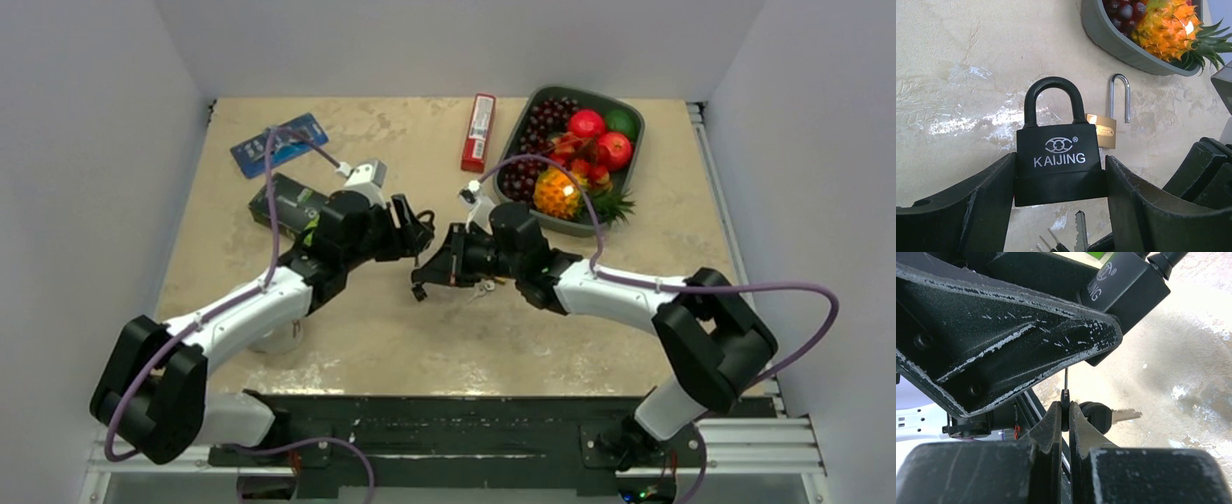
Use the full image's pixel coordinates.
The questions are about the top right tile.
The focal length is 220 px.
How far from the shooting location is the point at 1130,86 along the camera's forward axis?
15.07 inches

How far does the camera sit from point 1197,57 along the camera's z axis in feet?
1.245

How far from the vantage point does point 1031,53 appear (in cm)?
29.4

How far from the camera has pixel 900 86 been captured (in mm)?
220

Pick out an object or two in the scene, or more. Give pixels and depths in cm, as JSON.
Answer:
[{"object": "black padlock", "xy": [1056, 151], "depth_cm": 13.6}, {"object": "table", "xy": [955, 71], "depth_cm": 24.6}, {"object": "brass padlock", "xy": [1102, 133], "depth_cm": 32.1}]

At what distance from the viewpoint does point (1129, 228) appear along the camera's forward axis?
0.091 m

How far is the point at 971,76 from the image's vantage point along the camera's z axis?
254 mm

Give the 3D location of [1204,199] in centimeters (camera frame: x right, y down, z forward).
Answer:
(8.3, 4.3, 12.6)

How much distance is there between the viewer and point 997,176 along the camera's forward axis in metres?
0.111

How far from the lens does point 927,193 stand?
0.221 m

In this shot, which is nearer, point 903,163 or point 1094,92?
point 903,163

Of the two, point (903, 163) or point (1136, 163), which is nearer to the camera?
point (903, 163)

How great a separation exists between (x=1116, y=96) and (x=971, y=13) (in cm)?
23.5

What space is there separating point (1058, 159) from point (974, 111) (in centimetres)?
15.5

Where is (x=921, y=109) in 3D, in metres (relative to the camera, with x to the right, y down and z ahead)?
(-0.142, -0.017, 0.227)

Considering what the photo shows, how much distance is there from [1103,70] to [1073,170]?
25.6cm

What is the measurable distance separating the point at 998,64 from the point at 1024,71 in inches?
1.31

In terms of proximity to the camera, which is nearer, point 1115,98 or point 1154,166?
point 1115,98
